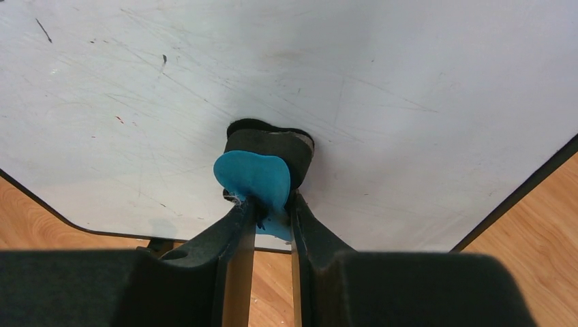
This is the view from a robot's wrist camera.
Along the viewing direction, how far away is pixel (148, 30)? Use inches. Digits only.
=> 3.8
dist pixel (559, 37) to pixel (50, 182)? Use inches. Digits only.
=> 10.1
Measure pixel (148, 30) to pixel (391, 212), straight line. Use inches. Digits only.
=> 5.8
